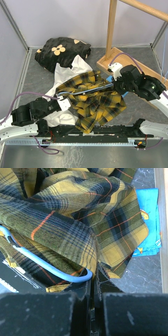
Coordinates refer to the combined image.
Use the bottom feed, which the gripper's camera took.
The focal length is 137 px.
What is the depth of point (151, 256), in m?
0.421
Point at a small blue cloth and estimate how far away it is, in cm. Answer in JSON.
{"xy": [149, 213], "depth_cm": 39.4}
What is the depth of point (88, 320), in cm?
6.3
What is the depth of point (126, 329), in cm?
2.9
